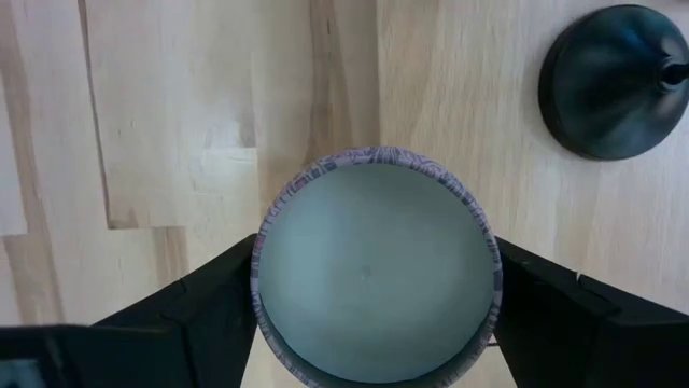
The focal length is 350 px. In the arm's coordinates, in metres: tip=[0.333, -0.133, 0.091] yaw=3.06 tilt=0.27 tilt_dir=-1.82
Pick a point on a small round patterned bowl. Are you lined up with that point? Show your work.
Small round patterned bowl: pixel (377, 271)
Where the gripper would land: (377, 253)
Gap right in the picture ≈ -0.002 m
Gap up in the picture ≈ 0.001 m
Picture right, in the arm's axes = (cos(yaw), sin(yaw)) = (cos(3.06), sin(3.06)) = (-0.997, 0.082)
Picture up, in the arm's axes = (-sin(yaw), cos(yaw)) = (-0.082, -0.997)
Move = gap right * picture right + gap up * picture up = -0.002 * (-0.997, 0.082) + 0.001 * (-0.082, -0.997) = (0.002, -0.001) m
New position = tip + move = (0.333, -0.133) + (0.002, -0.001) = (0.335, -0.134) m
Length of the move = sqrt(0.002^2 + (-0.001)^2) = 0.002 m
Lined up (within 0.02 m)? 0.002 < 0.02, so yes
